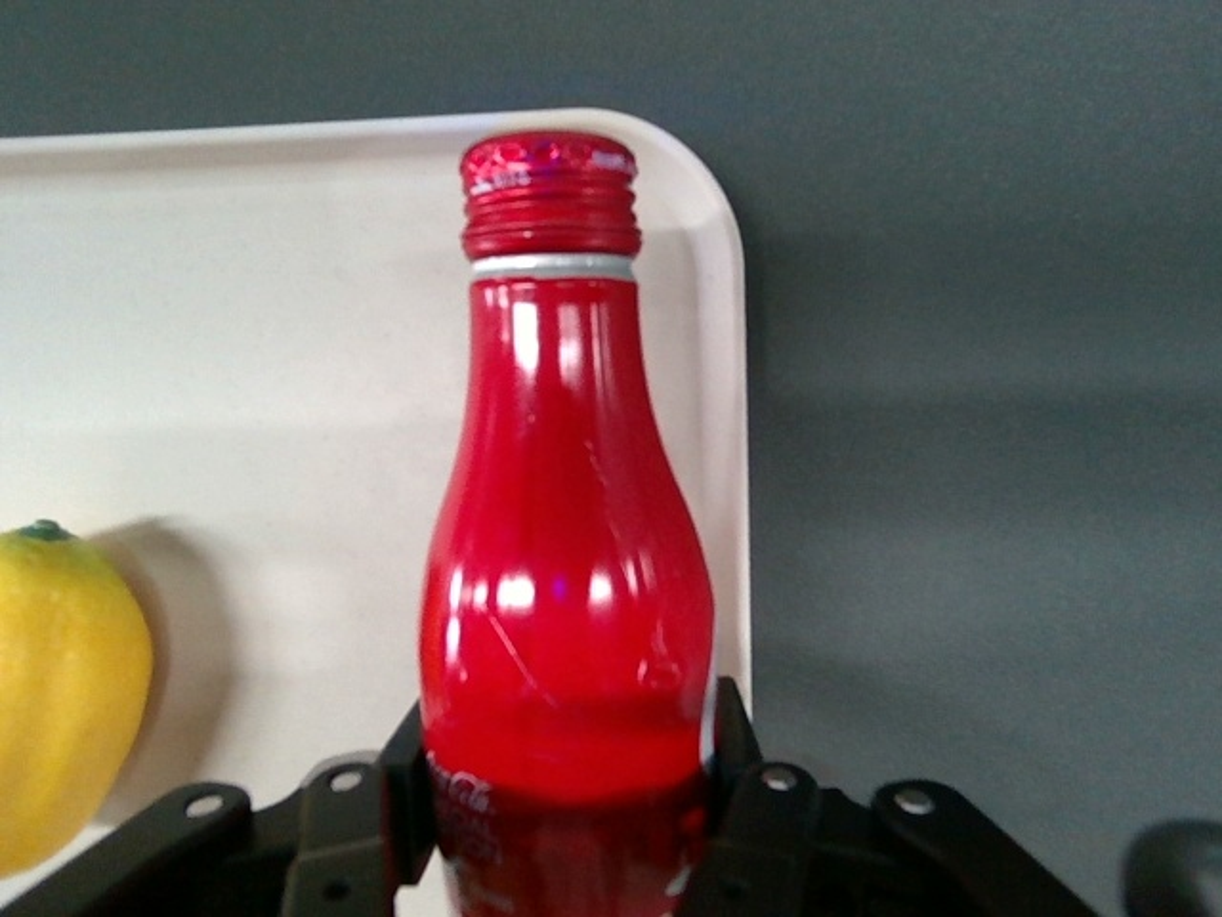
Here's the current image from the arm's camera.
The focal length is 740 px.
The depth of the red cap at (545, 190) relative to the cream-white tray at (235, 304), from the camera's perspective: closer.
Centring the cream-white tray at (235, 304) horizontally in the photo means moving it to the right.
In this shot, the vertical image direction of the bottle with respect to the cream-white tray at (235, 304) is down.
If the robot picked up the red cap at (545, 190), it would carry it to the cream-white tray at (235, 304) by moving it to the left in the frame.
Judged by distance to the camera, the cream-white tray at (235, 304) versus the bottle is farther.
